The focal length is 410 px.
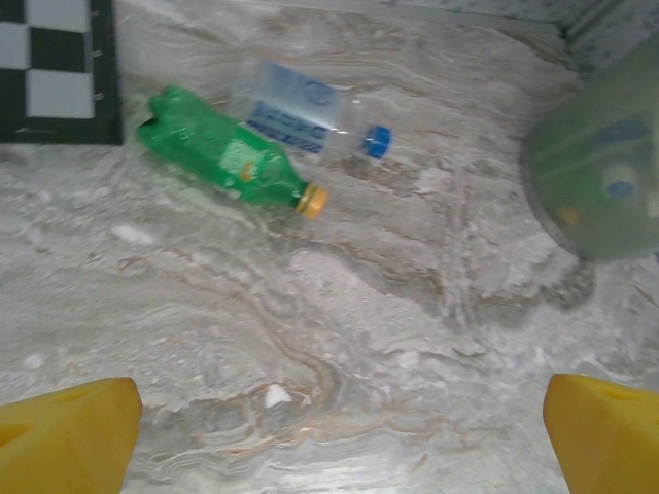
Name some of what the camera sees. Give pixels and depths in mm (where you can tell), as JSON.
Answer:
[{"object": "green bottle", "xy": [221, 154], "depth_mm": 321}, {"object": "clear bottle", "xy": [299, 108]}]

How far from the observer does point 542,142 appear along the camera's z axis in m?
0.504

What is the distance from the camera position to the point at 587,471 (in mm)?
79

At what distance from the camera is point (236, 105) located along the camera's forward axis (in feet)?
1.175

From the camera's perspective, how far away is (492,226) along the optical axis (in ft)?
1.583

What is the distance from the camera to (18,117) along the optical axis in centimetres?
28.9

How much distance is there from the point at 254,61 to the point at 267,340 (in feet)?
0.818

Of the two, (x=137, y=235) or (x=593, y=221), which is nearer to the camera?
(x=137, y=235)

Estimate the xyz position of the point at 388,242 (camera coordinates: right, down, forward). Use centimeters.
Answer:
(5.6, -0.5, 42.2)

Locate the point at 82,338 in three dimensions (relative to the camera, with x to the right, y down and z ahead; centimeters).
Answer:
(-18.9, 6.8, 30.0)

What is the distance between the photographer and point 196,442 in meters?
0.308

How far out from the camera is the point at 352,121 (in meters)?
0.385

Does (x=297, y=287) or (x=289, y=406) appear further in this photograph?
(x=297, y=287)

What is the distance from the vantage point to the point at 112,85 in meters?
0.321

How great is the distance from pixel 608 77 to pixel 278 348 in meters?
0.450

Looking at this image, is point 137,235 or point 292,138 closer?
point 137,235

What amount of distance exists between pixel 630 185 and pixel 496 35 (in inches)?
12.70

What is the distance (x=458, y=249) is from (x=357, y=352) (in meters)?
0.170
